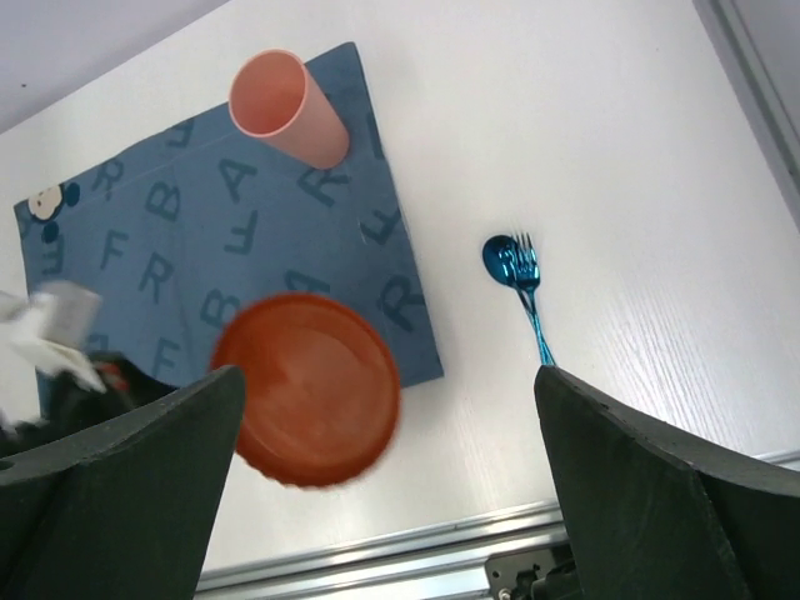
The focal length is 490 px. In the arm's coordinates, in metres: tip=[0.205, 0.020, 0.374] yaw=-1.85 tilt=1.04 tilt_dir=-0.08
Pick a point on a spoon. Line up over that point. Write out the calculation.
Spoon: pixel (501, 249)
Spot straight below the gripper: (506, 371)
Error right in the image ≈ 0.001 m
Error up in the image ≈ 0.121 m
Image right, in the arm's axes = (cos(yaw), sin(yaw)) = (cos(-1.85), sin(-1.85)) = (-0.276, -0.961)
Image up, in the arm's axes = (-sin(yaw), cos(yaw)) = (0.961, -0.276)
Move = error right × image right + error up × image up = 0.001 × (-0.276, -0.961) + 0.121 × (0.961, -0.276) = (0.116, -0.034) m
New position = tip + move = (0.205, 0.020) + (0.116, -0.034) = (0.321, -0.014) m
Distance to move = √(0.116² + (-0.034)²) = 0.121 m
Lined up before moving (within 0.02 m)? 0.121 ≥ 0.02, so no
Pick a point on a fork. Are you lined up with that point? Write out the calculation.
Fork: pixel (529, 278)
Spot straight below the gripper: (506, 371)
Error right in the image ≈ 0.026 m
Error up in the image ≈ 0.093 m
Image right, in the arm's axes = (cos(yaw), sin(yaw)) = (cos(-1.85), sin(-1.85)) = (-0.276, -0.961)
Image up, in the arm's axes = (-sin(yaw), cos(yaw)) = (0.961, -0.276)
Move = error right × image right + error up × image up = 0.026 × (-0.276, -0.961) + 0.093 × (0.961, -0.276) = (0.082, -0.051) m
New position = tip + move = (0.205, 0.020) + (0.082, -0.051) = (0.287, -0.031) m
Distance to move = √(0.082² + (-0.051)²) = 0.097 m
Lined up (within 0.02 m)? 0.097 ≥ 0.02, so no
